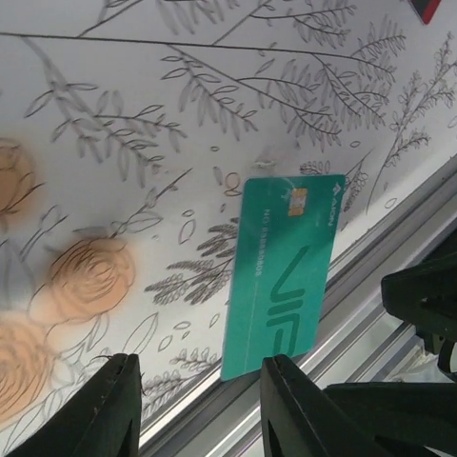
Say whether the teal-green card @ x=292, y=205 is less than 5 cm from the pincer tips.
no
